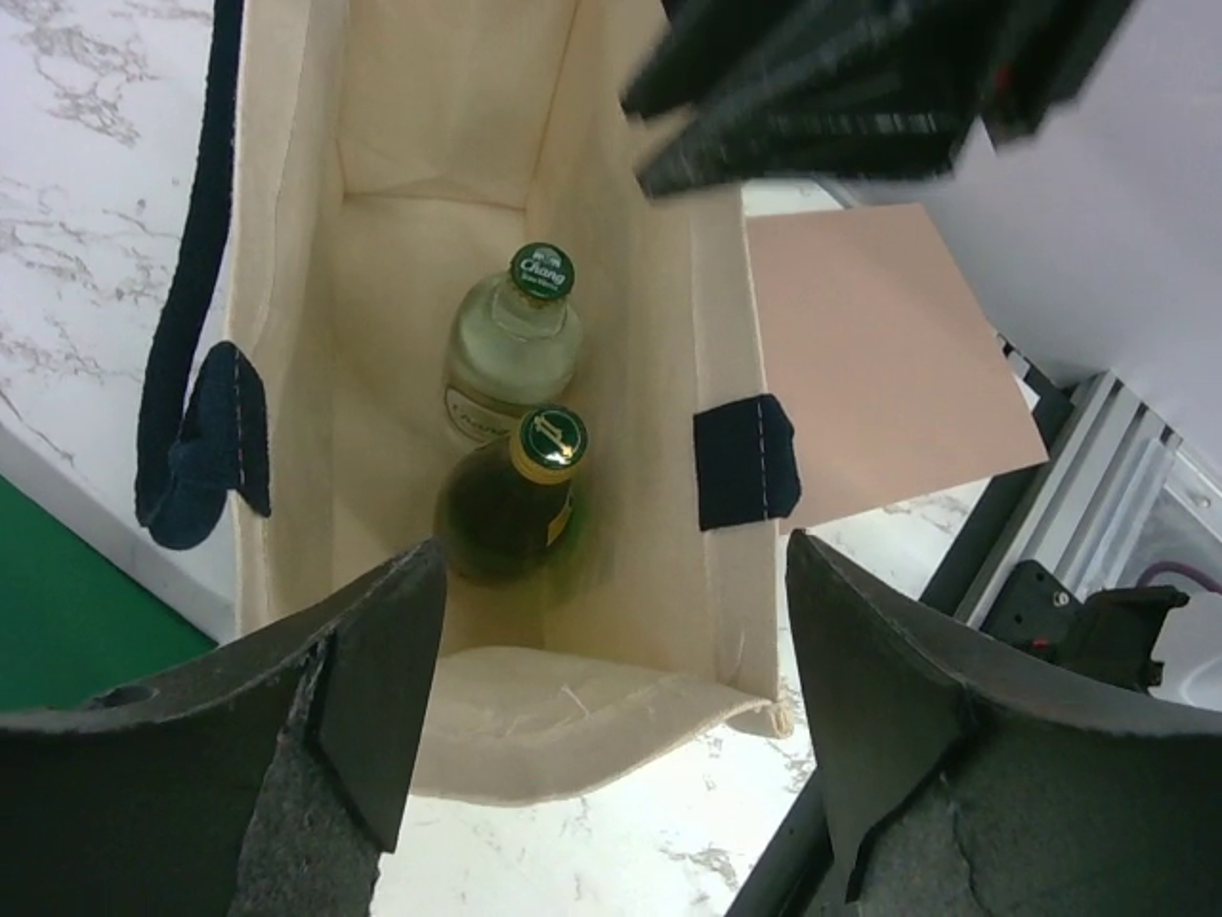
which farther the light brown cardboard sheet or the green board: The light brown cardboard sheet
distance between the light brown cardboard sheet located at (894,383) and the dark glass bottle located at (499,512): 0.353 m
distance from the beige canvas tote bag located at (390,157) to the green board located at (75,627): 0.290 m
